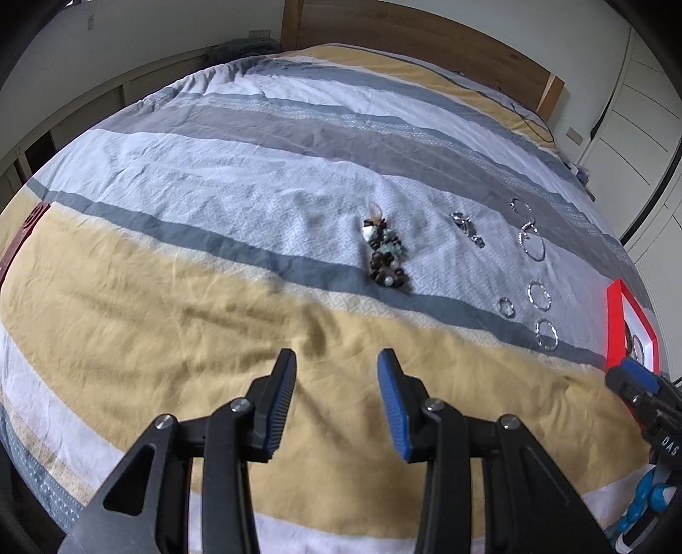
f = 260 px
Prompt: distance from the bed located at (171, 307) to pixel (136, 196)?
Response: 0.170 metres

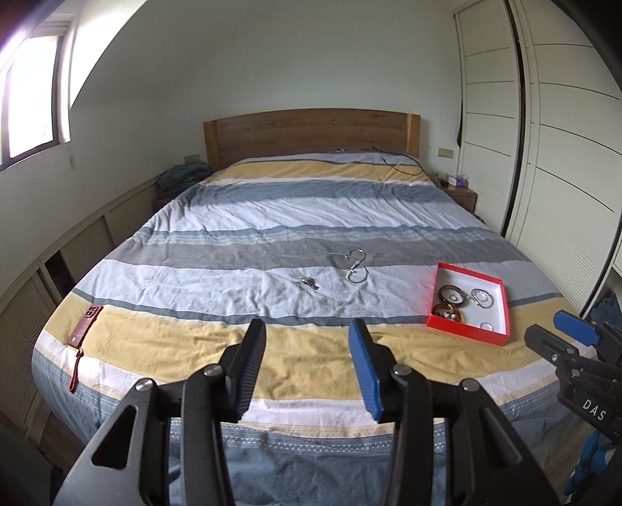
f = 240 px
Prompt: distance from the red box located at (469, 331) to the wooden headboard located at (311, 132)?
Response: 1.827 metres

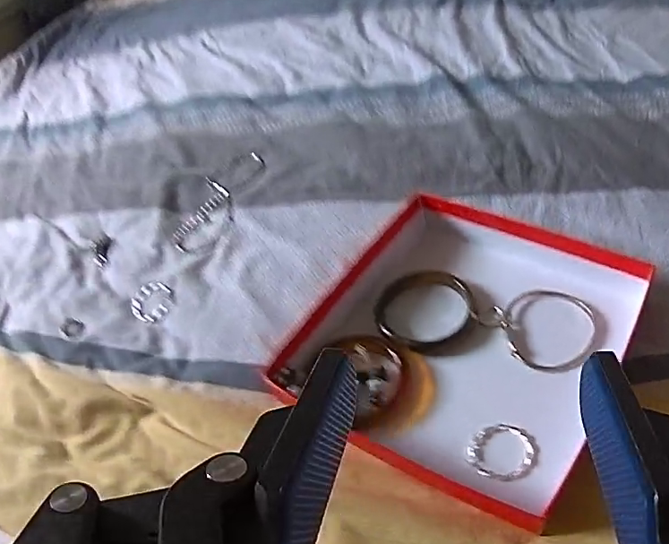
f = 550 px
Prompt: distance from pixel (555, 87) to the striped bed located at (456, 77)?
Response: 0.134 metres

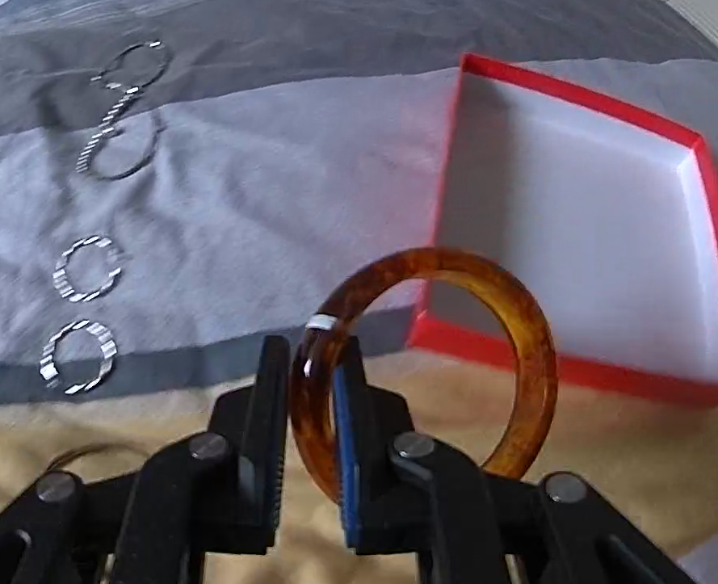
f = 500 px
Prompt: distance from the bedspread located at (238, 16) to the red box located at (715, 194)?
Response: 0.411 metres

